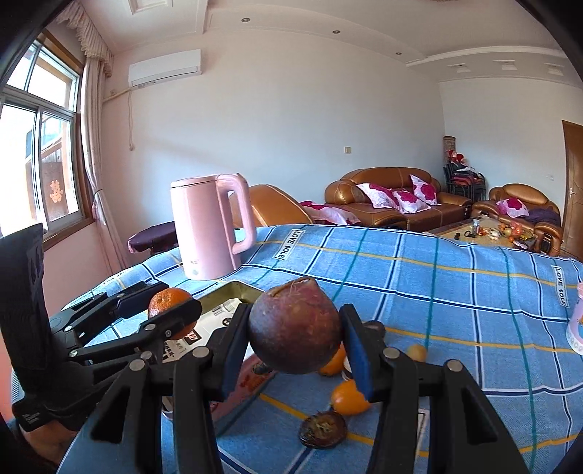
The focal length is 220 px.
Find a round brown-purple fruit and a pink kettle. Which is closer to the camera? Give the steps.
Round brown-purple fruit: pixel (294, 323), depth ≈ 9.3 cm
Pink kettle: pixel (201, 208), depth ≈ 41.2 cm
Depths: 9.3 < 41.2
Closer to the camera: round brown-purple fruit
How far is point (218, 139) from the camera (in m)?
2.037
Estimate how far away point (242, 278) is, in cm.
44.5
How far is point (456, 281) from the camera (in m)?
0.308
